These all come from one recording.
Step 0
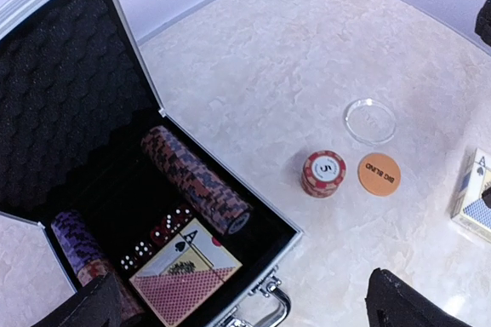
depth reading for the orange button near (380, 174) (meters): 0.295
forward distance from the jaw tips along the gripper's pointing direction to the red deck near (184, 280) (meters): 0.107
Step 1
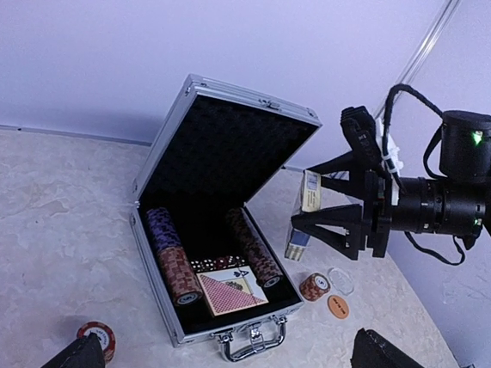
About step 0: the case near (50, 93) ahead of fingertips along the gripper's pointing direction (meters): 0.144
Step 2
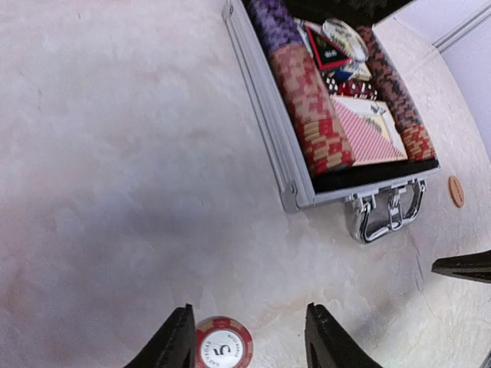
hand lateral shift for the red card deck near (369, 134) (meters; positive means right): +0.107
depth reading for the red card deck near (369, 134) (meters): 0.217
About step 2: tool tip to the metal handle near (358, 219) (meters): 0.128
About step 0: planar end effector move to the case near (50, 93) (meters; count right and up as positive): [-0.152, +0.033]
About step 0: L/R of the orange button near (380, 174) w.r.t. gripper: right
